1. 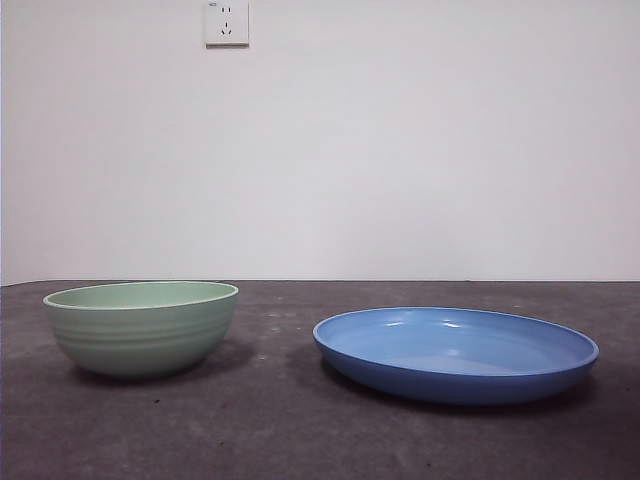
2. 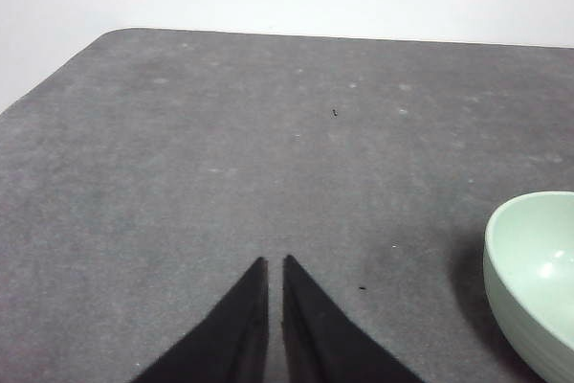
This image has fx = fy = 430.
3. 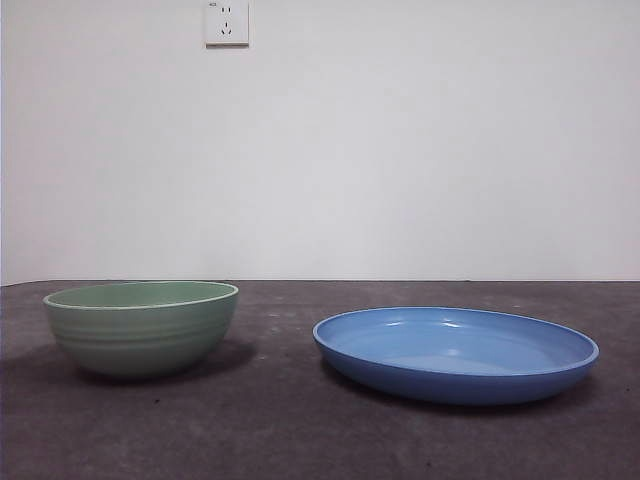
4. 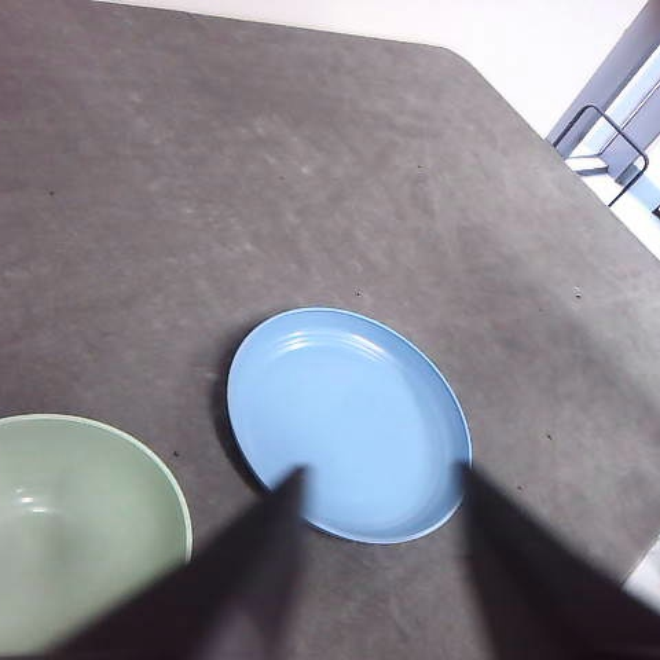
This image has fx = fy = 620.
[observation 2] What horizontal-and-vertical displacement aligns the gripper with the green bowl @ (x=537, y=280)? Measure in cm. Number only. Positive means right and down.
[+16.3, +9.2]
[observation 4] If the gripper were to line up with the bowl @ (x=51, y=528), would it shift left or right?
left
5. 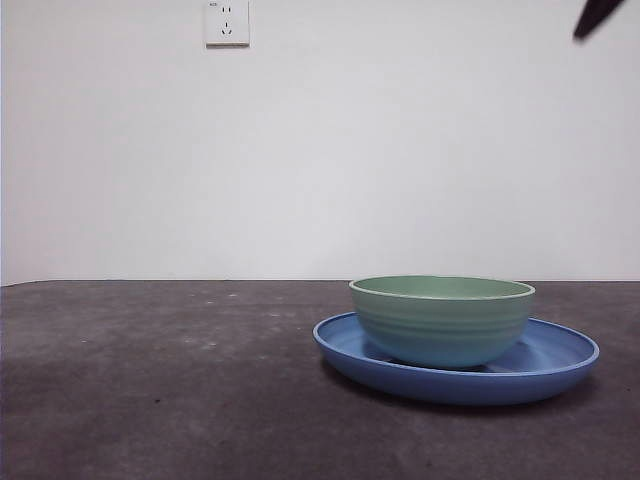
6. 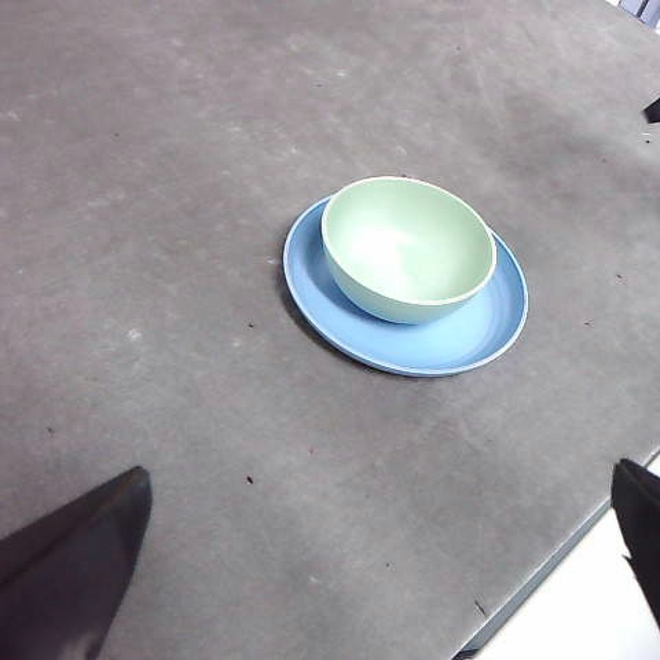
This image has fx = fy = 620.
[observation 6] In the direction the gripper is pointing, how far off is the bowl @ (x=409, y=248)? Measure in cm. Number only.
41.6
